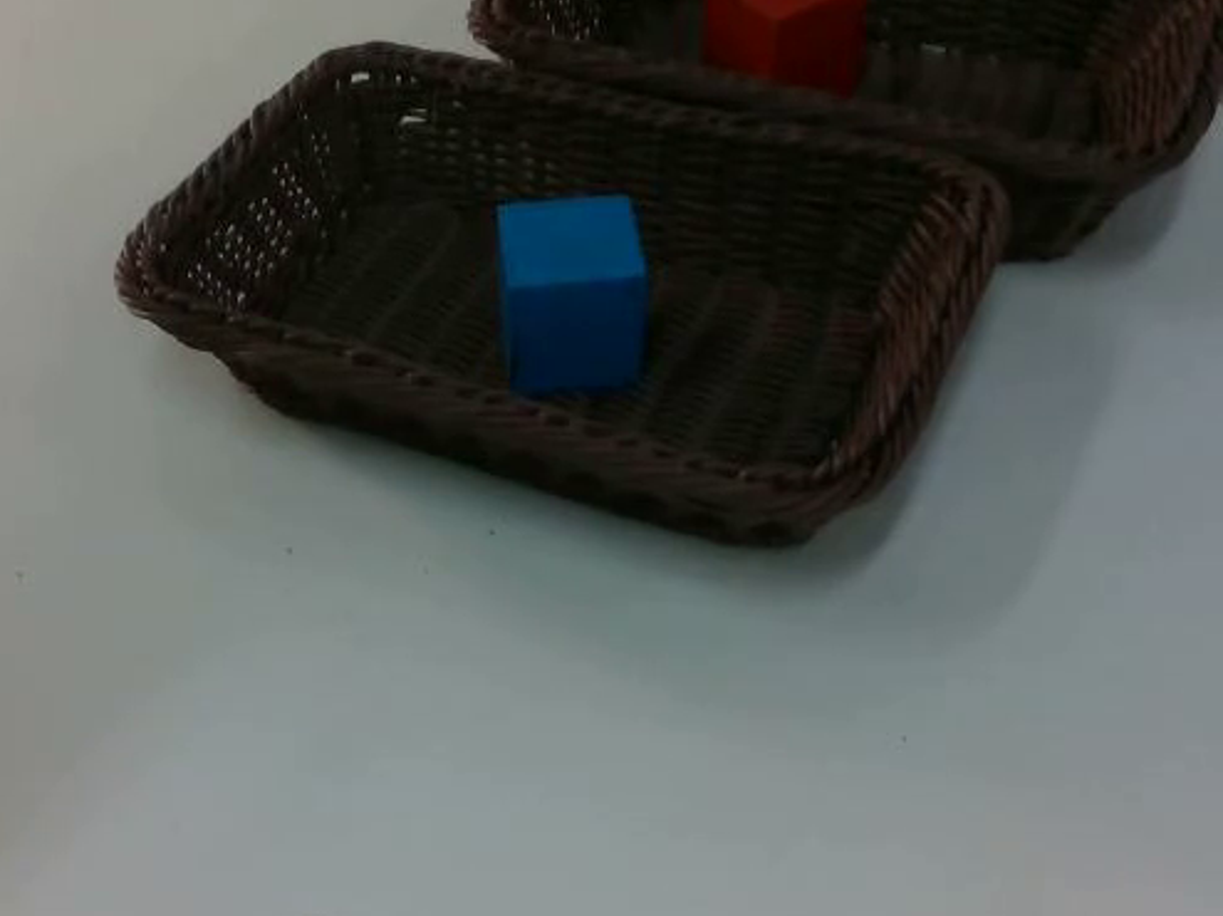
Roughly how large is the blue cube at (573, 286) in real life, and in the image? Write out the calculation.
Physical size ≈ 6.9 cm
Edges: (570, 199), (577, 392)
Size in pixels = √((577 - 570)² + (392 - 199)²) = 193 px
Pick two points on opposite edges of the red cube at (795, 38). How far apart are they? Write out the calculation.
Physical size ≈ 6.6 cm
Edges: (704, 38), (862, 38)
Size in pixels = 862 - 704 = 158 px
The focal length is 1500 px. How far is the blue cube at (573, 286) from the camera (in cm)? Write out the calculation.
Depth = focal length × physical size / size in pixels = 1500 × 6.9 / 193 = 53.6 cm
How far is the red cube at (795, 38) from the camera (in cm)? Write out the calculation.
Depth = focal length × physical size / size in pixels = 1500 × 6.6 / 158 = 62.7 cm
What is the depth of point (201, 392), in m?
0.60
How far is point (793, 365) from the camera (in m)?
0.56
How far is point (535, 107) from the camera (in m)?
0.61
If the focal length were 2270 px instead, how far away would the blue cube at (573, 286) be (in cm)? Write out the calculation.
Depth = focal length × physical size / size in pixels = 2270 × 6.9 / 193 = 81.2 cm
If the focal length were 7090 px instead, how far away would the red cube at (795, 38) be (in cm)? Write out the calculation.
Depth = focal length × physical size / size in pixels = 7090 × 6.6 / 158 = 296.2 cm
